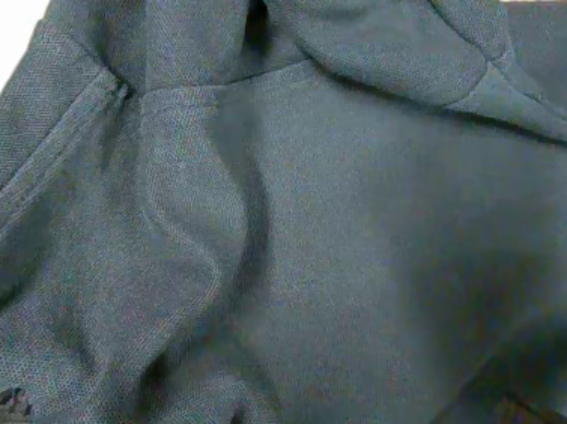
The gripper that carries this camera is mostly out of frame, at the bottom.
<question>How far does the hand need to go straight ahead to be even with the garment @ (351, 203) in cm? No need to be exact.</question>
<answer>11 cm</answer>
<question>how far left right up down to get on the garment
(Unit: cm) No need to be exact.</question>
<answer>3 cm to the right, then 0 cm up</answer>
